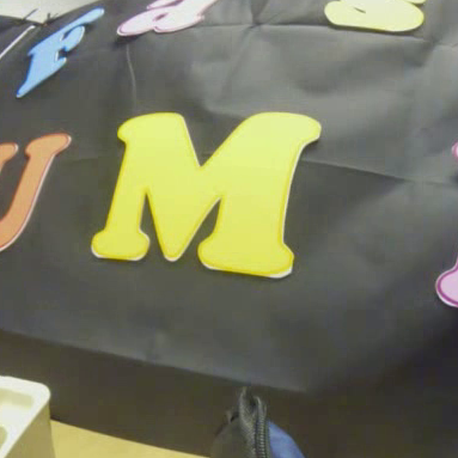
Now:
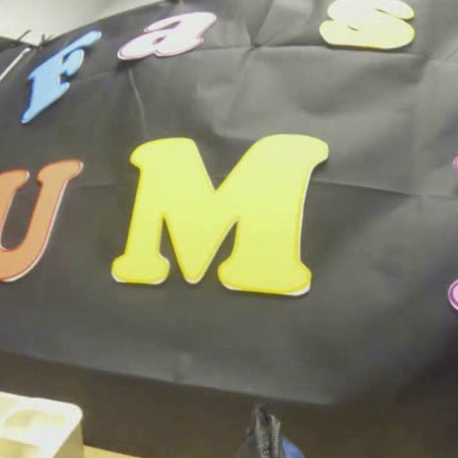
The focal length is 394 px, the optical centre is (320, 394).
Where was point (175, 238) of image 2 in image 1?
[156, 214]
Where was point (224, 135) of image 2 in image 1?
[214, 111]
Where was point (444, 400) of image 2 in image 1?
[423, 393]
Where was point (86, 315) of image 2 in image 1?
[63, 290]
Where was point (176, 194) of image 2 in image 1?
[160, 169]
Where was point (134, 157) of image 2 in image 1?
[121, 131]
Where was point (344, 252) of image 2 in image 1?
[330, 236]
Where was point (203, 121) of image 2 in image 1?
[195, 97]
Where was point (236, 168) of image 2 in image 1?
[223, 144]
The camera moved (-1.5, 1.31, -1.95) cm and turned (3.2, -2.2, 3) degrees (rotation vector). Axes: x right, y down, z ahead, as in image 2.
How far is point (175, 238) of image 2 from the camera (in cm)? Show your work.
Match in image 1: (156, 214)
Lens distortion: too large to triangulate
Estimated depth ≈ 57.9 cm
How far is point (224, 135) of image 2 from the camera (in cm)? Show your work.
Match in image 1: (214, 111)
Lens distortion: too large to triangulate
Estimated depth ≈ 52.0 cm
